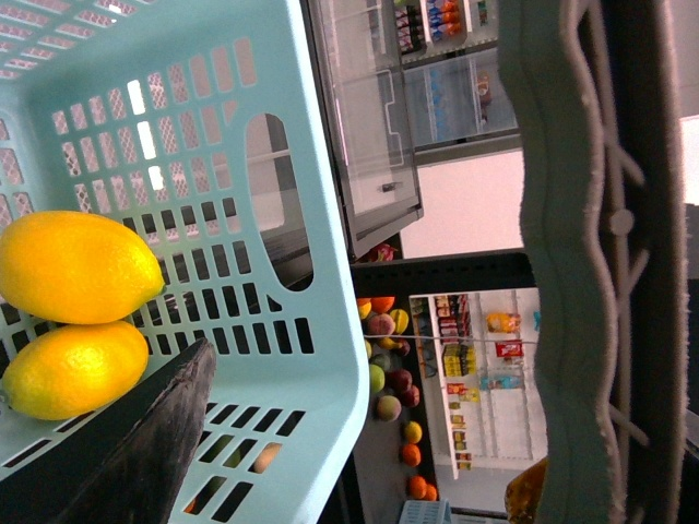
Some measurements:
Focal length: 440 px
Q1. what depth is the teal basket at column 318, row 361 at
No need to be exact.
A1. roughly 288 mm

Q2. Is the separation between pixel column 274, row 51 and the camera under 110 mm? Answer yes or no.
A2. no

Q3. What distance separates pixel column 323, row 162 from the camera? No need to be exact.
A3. roughly 258 mm

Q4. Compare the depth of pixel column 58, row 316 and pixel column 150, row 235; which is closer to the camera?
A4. pixel column 58, row 316

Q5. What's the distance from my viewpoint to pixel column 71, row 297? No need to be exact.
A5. roughly 243 mm

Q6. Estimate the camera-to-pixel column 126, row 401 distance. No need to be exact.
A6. roughly 76 mm

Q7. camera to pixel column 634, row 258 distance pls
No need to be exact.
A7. roughly 69 mm

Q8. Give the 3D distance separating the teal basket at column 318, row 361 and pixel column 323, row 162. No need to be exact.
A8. roughly 128 mm

